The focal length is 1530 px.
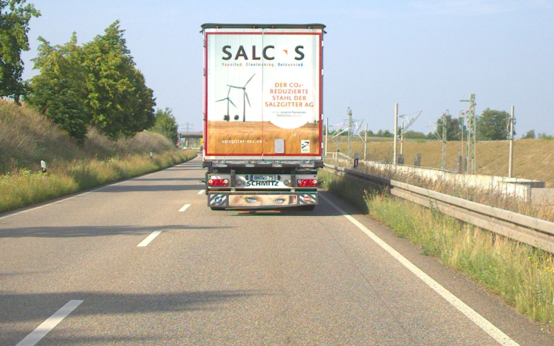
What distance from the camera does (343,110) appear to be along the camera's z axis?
31231 millimetres

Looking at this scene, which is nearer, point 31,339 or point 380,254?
point 31,339

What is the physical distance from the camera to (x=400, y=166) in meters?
37.3

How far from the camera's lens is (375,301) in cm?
1507

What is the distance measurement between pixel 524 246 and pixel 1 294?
5.76m

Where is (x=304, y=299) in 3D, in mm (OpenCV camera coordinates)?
(282, 1262, 15414)

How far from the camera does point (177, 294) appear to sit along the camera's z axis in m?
15.7

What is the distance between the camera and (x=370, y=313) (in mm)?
14041

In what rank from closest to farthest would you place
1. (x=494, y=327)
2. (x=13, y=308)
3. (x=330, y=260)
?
(x=494, y=327) < (x=13, y=308) < (x=330, y=260)

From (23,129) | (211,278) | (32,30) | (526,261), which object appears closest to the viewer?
(526,261)

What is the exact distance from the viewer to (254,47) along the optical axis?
31293 mm

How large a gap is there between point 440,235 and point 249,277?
530cm

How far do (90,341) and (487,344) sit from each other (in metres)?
3.10

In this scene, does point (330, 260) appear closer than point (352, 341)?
No

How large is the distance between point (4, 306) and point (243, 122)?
668 inches

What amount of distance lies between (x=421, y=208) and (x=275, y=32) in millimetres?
5827

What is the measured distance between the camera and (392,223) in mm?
29494

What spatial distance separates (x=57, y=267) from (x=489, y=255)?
17.5 feet

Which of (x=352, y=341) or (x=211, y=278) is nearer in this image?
(x=352, y=341)

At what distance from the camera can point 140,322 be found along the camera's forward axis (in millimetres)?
13124

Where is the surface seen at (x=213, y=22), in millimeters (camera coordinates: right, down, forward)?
(-1285, -3055, 31149)

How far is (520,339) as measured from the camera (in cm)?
1222

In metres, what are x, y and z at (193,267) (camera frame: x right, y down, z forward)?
(-1.04, 1.18, 19.11)
